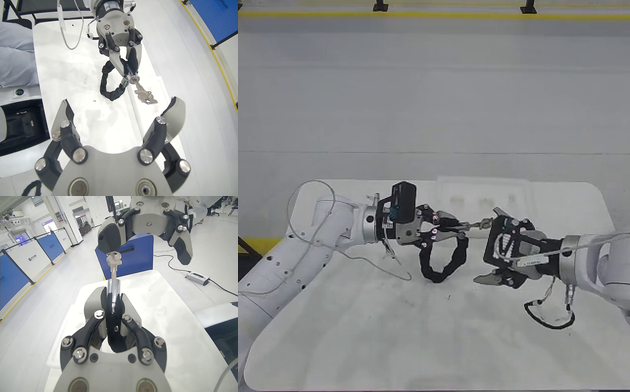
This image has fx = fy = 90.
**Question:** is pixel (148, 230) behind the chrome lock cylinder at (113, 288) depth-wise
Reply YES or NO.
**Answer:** YES

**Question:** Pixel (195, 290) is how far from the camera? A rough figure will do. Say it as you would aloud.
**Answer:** One hundred fourteen centimetres

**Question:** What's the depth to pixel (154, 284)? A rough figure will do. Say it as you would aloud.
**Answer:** Fifty-three centimetres

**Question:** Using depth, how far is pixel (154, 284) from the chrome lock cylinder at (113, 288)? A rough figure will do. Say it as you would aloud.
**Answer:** Forty-eight centimetres

